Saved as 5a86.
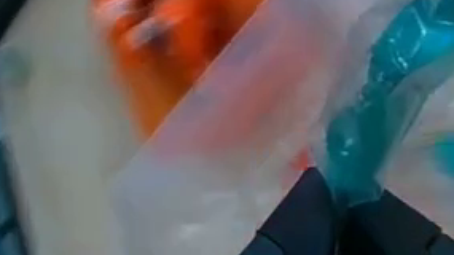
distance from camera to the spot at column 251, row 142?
From the look of it, the spot at column 251, row 142 is 321 millimetres from the camera.

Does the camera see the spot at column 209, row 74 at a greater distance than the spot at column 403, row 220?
yep

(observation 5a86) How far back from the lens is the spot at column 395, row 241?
Looking through the camera, the spot at column 395, row 241 is about 71 millimetres away.

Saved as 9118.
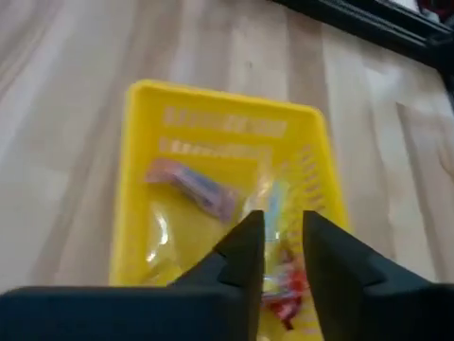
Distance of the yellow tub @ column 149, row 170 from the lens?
From where the picture was taken, the yellow tub @ column 149, row 170 is about 182 millimetres away.

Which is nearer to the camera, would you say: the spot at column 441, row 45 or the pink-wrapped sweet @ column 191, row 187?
Checking the spot at column 441, row 45 against the pink-wrapped sweet @ column 191, row 187, the one with less depth is the pink-wrapped sweet @ column 191, row 187.

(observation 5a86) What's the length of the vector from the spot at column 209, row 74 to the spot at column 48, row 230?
Measured in 3D, the distance from the spot at column 209, row 74 to the spot at column 48, row 230 is 290 millimetres.

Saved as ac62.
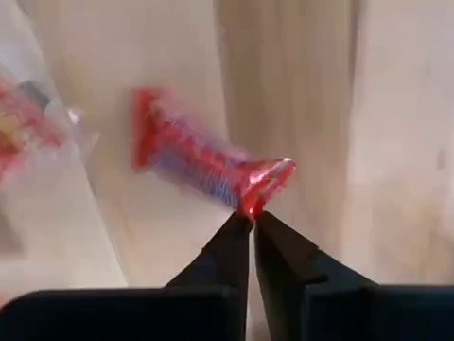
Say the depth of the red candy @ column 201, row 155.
Measured from the camera, the red candy @ column 201, row 155 is 108 millimetres away.

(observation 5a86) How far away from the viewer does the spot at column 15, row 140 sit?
The camera is separated from the spot at column 15, row 140 by 535 millimetres.

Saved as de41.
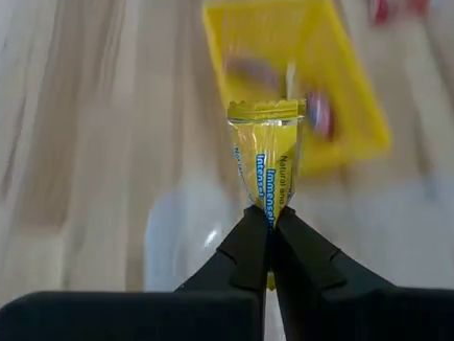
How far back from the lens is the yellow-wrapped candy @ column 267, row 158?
The range from the camera to the yellow-wrapped candy @ column 267, row 158 is 98 millimetres.

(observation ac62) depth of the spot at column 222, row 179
Relative to the camera, the spot at column 222, row 179 sits at a depth of 108 millimetres.

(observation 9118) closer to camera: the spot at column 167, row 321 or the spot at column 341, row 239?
Comparing the spot at column 167, row 321 and the spot at column 341, row 239, the smaller distance from the camera belongs to the spot at column 167, row 321.

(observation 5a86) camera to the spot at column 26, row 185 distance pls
The distance between the lens and the spot at column 26, row 185 is 507 millimetres.

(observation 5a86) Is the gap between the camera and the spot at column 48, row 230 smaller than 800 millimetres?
yep

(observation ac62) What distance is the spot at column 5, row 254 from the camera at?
The camera sees the spot at column 5, row 254 at a depth of 132 millimetres.

